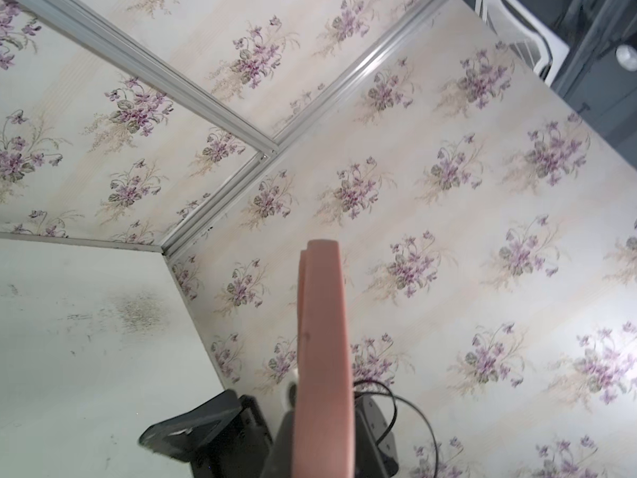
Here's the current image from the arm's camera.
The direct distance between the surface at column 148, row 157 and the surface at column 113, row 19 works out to 0.275 m.
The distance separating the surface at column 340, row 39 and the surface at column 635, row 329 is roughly 0.786 m.
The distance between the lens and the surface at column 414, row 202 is 0.808 m.
